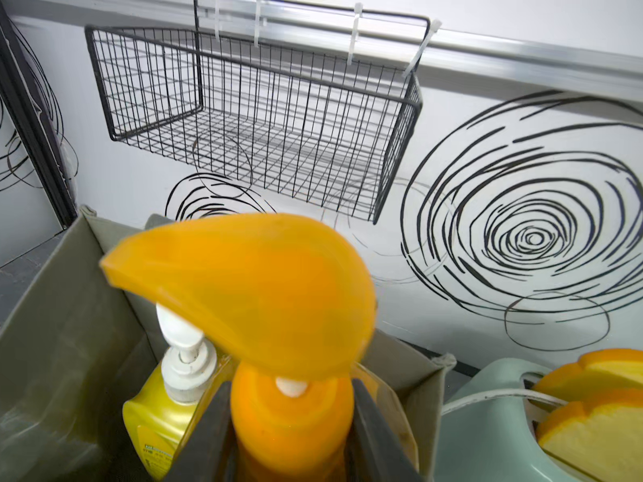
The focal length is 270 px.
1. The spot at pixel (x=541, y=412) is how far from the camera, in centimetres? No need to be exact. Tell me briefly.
Depth: 29 cm.
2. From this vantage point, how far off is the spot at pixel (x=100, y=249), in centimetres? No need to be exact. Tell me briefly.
Maybe 17 cm.
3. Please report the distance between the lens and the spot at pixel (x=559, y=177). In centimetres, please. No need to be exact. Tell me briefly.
About 36 cm.
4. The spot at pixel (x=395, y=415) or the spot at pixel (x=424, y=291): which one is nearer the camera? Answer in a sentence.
The spot at pixel (x=395, y=415) is in front.
